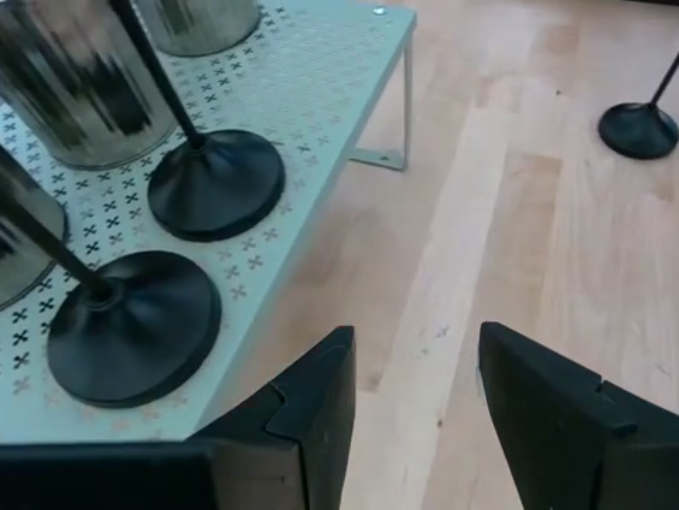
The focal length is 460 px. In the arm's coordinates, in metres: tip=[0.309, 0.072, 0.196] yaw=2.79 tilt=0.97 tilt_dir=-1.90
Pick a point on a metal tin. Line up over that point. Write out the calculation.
Metal tin: at (51, 50)
Where the gripper would land: (399, 489)
Gap right in the image: about -0.145 m
Gap up in the image: about 0.134 m
Image right, in the arm's axes = (cos(yaw), sin(yaw)) = (cos(2.79), sin(2.79)) = (-0.939, 0.344)
Image up, in the arm's axes = (-sin(yaw), cos(yaw)) = (-0.344, -0.939)
Move = gap right * image right + gap up * image up = -0.145 * (-0.939, 0.344) + 0.134 * (-0.344, -0.939) = (0.090, -0.176) m
Goal = tip + move = (0.309, 0.072) + (0.090, -0.176) = (0.399, -0.104) m
Distance to move = sqrt(0.090^2 + (-0.176)^2) = 0.198 m
Already lined up (within 0.02 m)? 0.198 >= 0.02, so no
